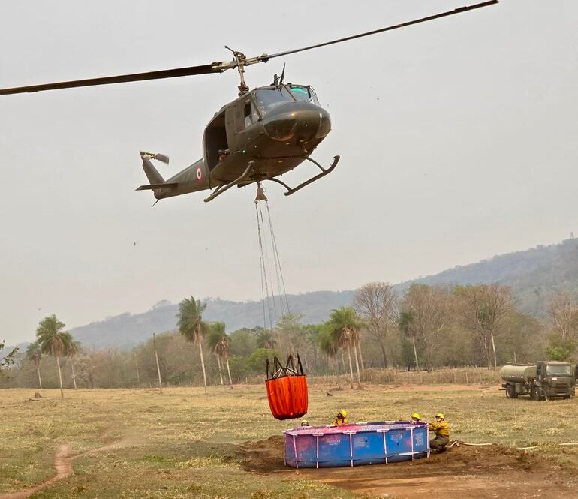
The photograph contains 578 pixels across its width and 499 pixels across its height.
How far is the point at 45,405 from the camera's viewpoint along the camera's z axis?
65.3m

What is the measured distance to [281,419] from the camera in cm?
2028

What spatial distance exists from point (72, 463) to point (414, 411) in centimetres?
2174

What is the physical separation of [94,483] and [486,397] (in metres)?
38.0

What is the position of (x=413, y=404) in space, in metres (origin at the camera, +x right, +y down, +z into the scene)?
(7.87, 9.80, 47.34)

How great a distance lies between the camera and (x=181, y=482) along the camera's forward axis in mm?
19016

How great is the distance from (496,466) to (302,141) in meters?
10.4

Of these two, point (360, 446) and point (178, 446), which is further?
point (178, 446)

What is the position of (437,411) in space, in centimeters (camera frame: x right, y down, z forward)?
(809, 885, 4078)

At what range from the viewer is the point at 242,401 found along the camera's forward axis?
6500cm

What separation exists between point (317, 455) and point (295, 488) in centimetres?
442

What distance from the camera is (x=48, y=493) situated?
17.2 metres

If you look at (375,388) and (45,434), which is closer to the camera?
(45,434)

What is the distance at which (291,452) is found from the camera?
22906 millimetres

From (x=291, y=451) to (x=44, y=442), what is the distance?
1523 centimetres

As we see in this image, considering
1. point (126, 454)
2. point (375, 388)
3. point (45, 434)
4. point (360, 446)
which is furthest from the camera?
point (375, 388)

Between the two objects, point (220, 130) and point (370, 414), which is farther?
point (370, 414)

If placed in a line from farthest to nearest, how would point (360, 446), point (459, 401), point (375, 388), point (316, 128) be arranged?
1. point (375, 388)
2. point (459, 401)
3. point (360, 446)
4. point (316, 128)

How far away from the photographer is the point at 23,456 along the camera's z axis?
27.4m

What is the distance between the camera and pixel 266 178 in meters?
20.6

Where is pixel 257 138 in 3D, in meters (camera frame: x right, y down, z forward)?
(-0.79, -2.77, 18.59)

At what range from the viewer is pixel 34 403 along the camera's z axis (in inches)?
2776

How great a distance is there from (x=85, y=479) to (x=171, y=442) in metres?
12.3
